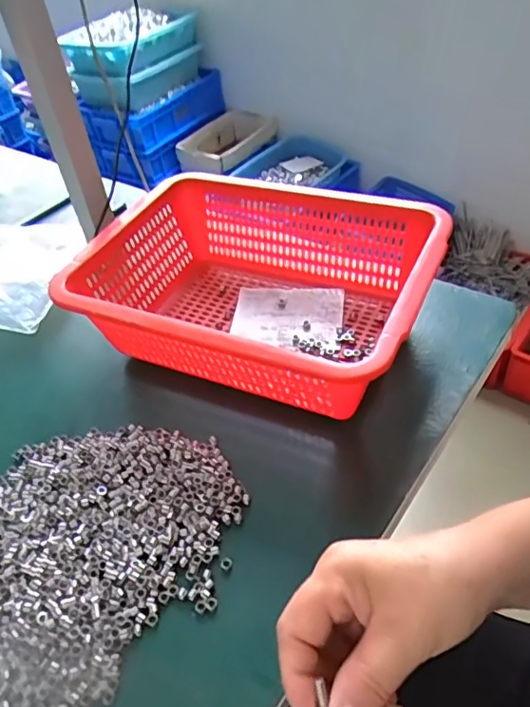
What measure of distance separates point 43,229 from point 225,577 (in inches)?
20.56

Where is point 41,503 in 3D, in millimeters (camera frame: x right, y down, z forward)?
(-174, 116, 435)

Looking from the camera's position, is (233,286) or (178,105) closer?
(233,286)

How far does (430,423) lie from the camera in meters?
0.45

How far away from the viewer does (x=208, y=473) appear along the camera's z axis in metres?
0.44

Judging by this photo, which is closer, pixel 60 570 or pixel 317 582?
pixel 317 582

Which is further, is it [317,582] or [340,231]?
[340,231]

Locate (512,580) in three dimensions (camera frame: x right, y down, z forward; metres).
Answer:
(0.124, 0.113, 0.281)

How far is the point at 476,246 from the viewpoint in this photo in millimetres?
1691

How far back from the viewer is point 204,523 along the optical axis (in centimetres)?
40.7

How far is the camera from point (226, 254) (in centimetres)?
64.0

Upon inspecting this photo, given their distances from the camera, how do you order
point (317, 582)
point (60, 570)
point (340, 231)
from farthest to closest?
1. point (340, 231)
2. point (60, 570)
3. point (317, 582)

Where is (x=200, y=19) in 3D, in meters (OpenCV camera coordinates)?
(-0.288, -1.498, 2.513)

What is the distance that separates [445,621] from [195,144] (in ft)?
6.36

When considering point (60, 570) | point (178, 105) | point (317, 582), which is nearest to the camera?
point (317, 582)

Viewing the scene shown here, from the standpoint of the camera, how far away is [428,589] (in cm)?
26.8

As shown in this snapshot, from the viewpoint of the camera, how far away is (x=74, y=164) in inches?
23.92

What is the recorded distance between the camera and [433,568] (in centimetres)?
27.2

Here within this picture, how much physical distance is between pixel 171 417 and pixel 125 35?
182.1cm

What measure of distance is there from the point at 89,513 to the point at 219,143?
1.95 m

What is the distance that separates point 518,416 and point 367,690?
1.25m

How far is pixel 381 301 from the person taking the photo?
1.836 ft

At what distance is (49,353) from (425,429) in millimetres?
376
